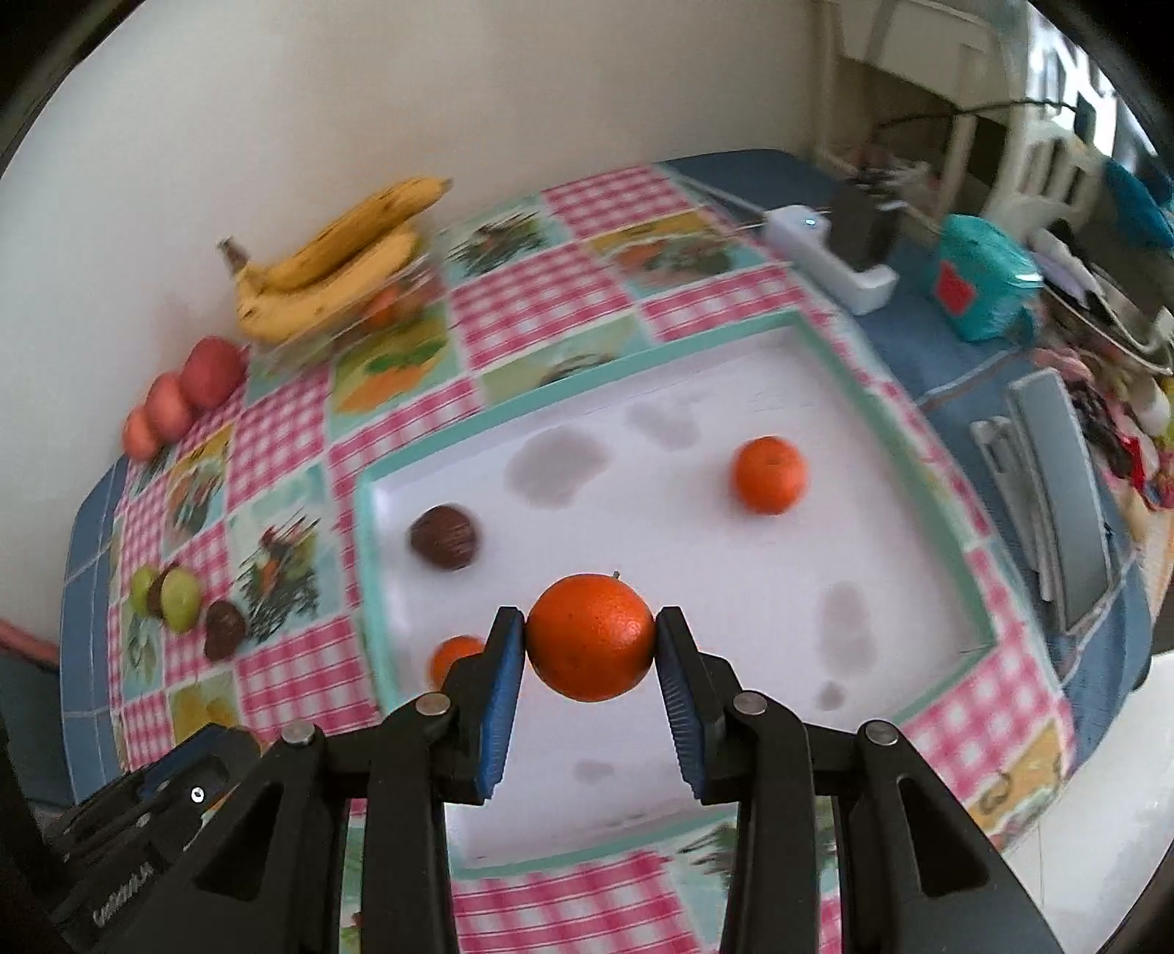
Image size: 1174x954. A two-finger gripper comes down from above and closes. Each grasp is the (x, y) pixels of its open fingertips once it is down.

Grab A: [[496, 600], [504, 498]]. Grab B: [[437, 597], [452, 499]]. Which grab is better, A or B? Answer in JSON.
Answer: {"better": "B", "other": "slips"}

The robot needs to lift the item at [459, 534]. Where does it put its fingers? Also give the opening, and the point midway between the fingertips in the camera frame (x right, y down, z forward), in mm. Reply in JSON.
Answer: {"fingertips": [[400, 553], [510, 539]], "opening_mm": 68, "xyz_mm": [-73, 24, 241]}

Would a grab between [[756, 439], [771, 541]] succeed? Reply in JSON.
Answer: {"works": true}

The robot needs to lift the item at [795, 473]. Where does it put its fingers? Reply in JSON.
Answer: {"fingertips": [[712, 465], [814, 511]]}

